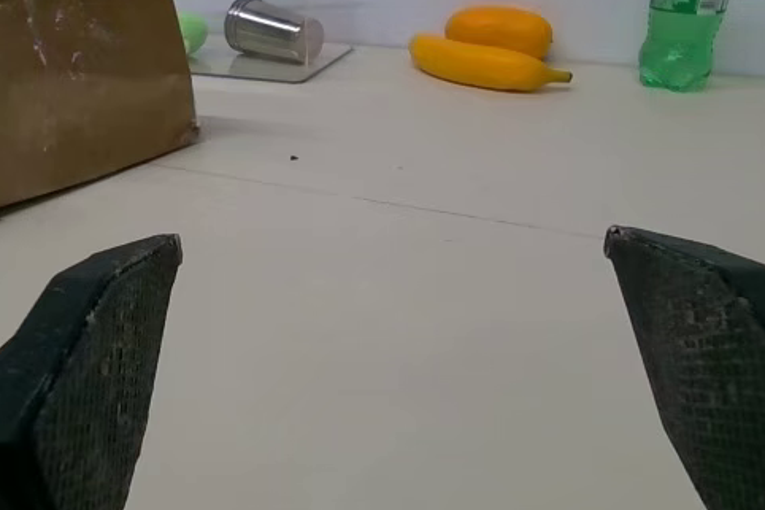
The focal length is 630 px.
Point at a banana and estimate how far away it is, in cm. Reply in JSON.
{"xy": [484, 67], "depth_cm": 56.3}
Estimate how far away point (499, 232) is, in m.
0.33
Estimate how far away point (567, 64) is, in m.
0.65
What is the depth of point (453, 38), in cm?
65.5
